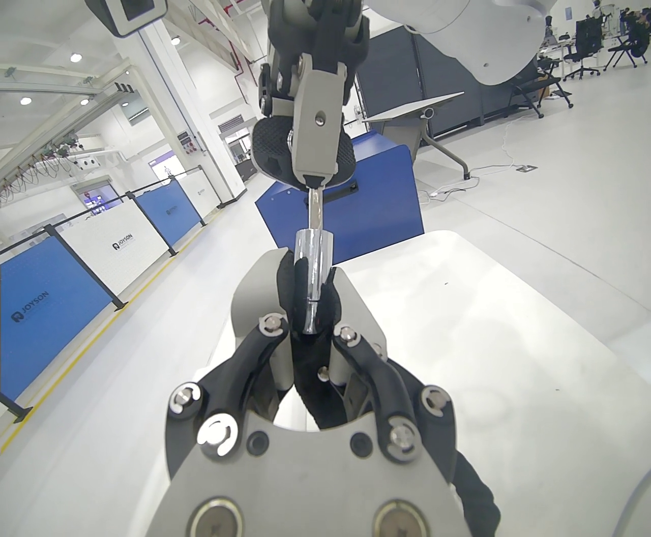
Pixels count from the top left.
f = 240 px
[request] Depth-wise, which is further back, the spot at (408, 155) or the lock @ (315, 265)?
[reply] the spot at (408, 155)
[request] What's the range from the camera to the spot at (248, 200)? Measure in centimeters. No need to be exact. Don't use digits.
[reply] five hundred seventy-one centimetres
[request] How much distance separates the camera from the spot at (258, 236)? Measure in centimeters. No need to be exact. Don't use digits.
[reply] three hundred twenty-one centimetres
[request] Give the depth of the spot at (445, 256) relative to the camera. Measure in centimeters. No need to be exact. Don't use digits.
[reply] fifty centimetres
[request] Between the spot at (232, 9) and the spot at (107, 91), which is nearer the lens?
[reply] the spot at (107, 91)
